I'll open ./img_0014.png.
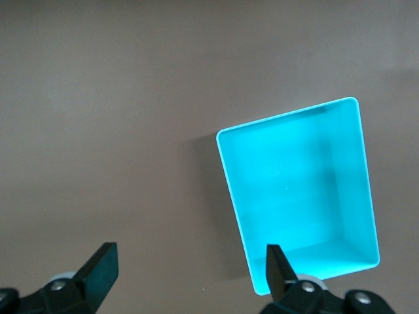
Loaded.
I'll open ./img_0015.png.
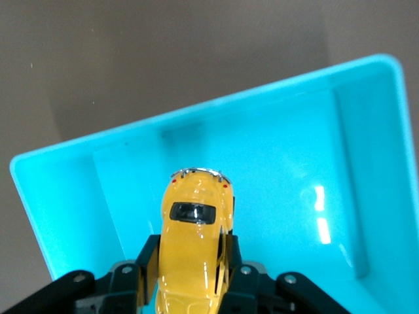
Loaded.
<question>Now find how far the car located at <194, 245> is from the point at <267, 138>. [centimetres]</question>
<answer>My estimate is 16.9 cm.</answer>
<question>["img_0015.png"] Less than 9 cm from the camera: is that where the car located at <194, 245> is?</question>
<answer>No</answer>
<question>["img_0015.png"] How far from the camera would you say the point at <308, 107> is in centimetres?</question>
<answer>The camera is 26.2 cm from the point at <308, 107>.</answer>
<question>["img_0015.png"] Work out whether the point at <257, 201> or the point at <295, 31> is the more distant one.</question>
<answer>The point at <257, 201> is further away.</answer>
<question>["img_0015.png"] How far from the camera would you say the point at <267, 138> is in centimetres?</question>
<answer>I'd estimate 27.7 cm.</answer>
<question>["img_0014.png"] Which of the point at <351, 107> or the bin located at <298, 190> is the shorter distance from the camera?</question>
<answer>The point at <351, 107>, by the look of it.</answer>
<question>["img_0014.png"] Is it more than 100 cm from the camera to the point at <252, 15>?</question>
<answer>No</answer>
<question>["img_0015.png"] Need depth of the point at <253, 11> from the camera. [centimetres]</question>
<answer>The depth is 25.6 cm.</answer>
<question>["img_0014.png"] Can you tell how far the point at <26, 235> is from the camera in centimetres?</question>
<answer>53.9 cm, roughly.</answer>
